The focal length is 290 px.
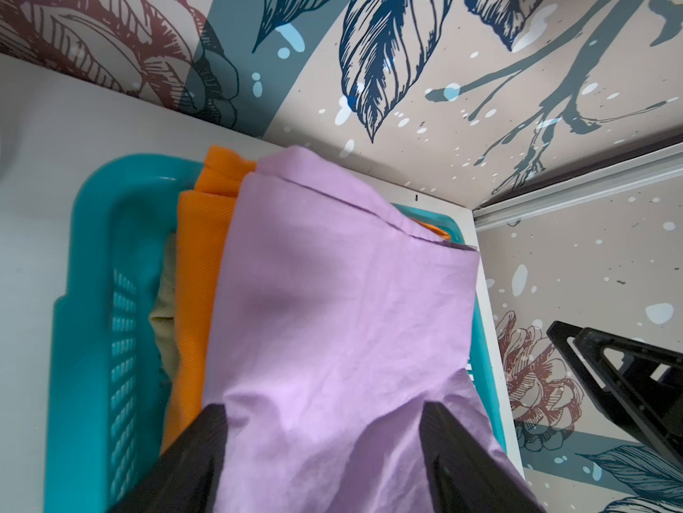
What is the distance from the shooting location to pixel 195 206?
0.13 metres

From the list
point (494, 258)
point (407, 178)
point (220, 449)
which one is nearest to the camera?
point (220, 449)

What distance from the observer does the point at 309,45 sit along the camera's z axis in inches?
9.38

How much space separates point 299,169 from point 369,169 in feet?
1.12

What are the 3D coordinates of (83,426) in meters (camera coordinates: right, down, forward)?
(-0.095, 0.058, 0.101)

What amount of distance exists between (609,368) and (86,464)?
1.044 feet

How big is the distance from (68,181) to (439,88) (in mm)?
352

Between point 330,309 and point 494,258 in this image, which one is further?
point 494,258

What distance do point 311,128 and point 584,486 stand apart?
76.3cm

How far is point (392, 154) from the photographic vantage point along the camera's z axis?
42.3 cm

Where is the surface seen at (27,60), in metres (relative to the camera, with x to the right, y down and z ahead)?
(-0.228, -0.133, 0.193)

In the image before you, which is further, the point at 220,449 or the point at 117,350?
the point at 117,350

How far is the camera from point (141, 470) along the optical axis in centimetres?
18.6

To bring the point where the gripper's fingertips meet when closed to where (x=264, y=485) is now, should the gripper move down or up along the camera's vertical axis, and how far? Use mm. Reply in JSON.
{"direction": "down", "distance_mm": 41}

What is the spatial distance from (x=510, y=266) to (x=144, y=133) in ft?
2.33

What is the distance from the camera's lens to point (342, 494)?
0.16 meters

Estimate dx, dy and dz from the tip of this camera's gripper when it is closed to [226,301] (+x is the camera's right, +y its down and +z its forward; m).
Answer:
(-0.043, -0.031, 0.022)

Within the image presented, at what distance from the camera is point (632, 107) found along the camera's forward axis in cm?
42.0

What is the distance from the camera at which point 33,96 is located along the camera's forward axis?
7.34 inches

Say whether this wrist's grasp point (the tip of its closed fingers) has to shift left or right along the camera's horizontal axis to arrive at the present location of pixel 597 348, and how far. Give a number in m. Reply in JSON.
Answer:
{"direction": "right", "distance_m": 0.206}

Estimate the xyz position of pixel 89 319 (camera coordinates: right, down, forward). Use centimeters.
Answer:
(-9.8, 2.3, 10.7)

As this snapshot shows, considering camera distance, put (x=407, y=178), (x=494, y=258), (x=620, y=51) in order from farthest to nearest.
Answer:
(x=494, y=258)
(x=407, y=178)
(x=620, y=51)

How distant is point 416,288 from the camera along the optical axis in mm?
201

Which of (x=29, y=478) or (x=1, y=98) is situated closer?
(x=29, y=478)

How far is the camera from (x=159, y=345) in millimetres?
186

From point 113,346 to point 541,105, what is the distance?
0.50 m

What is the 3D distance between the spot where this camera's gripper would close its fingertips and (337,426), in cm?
7.7
